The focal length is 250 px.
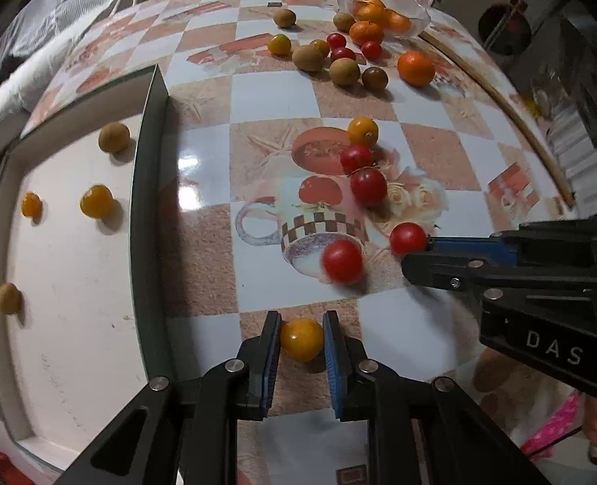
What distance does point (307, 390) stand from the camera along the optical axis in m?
0.120

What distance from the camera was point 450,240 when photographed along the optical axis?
0.123 meters

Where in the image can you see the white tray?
(70, 285)

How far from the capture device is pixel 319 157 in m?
0.158

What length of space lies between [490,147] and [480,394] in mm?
229

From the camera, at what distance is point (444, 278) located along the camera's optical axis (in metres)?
0.101

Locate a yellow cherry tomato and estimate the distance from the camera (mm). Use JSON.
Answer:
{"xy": [301, 338], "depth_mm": 107}

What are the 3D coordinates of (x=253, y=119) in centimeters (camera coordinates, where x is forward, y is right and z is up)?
(16.2, -3.3, 8.9)

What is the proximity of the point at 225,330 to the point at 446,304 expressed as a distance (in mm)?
138

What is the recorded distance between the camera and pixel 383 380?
0.067 m

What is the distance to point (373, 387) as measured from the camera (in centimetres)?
6.7

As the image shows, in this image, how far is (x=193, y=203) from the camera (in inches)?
5.58

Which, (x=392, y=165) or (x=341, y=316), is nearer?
(x=341, y=316)

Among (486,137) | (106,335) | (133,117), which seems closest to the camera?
(106,335)

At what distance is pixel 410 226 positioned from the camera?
5.13 inches

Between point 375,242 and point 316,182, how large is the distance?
0.052 meters

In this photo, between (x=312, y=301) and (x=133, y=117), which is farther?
(x=133, y=117)

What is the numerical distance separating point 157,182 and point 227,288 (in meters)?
0.086

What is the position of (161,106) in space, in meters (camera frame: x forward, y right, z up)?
(0.149, -0.105, 0.105)
